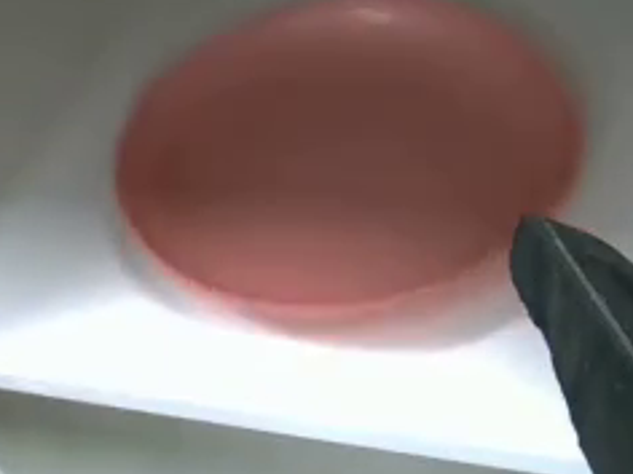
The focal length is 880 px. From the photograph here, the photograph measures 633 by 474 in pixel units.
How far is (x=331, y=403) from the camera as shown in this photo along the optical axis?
1.075 feet

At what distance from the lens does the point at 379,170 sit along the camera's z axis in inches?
14.89

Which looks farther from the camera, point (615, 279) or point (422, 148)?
point (422, 148)

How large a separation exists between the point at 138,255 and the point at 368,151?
10.8cm

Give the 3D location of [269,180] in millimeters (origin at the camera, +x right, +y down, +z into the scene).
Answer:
(-21, -24, 379)

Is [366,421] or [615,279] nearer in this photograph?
[615,279]

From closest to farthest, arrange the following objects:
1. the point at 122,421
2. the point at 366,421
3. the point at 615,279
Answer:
1. the point at 615,279
2. the point at 366,421
3. the point at 122,421

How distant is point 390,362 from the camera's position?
0.34 meters

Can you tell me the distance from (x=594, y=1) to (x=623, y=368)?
15.10 inches

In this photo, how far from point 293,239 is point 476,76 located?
10.1 cm

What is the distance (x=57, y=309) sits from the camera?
369mm

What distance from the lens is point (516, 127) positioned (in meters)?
0.38

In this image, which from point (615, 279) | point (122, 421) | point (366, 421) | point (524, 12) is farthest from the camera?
point (122, 421)

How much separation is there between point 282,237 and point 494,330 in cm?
8.7

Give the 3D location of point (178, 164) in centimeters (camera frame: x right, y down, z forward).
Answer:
(-6.1, -3.2, 38.3)

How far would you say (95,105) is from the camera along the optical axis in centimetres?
44.5

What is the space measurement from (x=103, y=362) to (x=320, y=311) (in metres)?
0.09

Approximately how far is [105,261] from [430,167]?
5.62 inches

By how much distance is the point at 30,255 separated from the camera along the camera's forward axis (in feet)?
1.27

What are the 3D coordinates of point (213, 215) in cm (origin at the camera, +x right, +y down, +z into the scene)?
(-4.4, -0.9, 37.1)

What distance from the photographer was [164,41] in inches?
18.56

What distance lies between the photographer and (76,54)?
473 millimetres

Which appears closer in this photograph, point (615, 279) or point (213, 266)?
point (615, 279)
